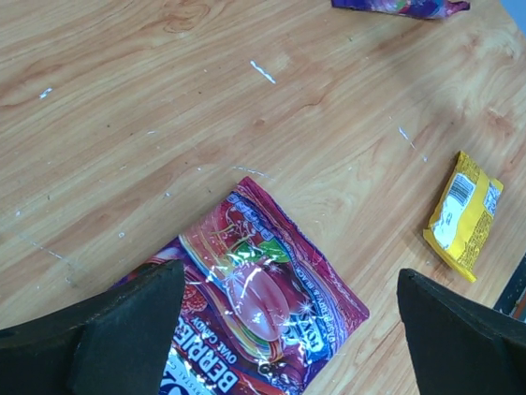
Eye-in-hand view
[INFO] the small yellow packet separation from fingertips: 220 mm
